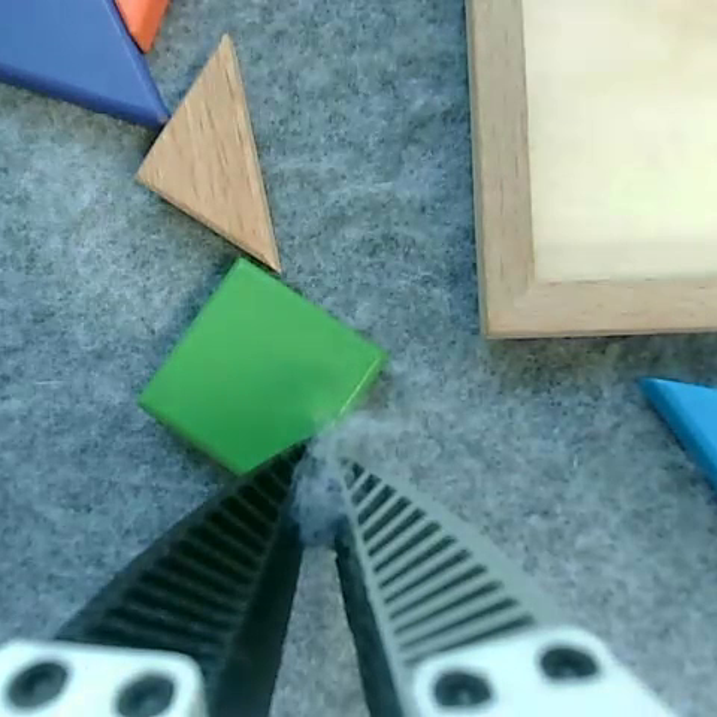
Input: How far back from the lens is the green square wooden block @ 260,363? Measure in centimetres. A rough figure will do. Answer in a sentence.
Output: From the lens, the green square wooden block @ 260,363 is about 13 cm away.
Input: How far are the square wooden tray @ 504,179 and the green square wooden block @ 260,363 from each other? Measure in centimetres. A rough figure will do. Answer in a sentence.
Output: The square wooden tray @ 504,179 and the green square wooden block @ 260,363 are 6 cm apart.
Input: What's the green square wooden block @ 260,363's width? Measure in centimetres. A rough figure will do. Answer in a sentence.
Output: To fit around the green square wooden block @ 260,363, the fingers should spread 3 cm.
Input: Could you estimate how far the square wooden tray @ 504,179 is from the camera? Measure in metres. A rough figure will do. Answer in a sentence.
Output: Relative to the camera, the square wooden tray @ 504,179 sits at a depth of 0.13 m.
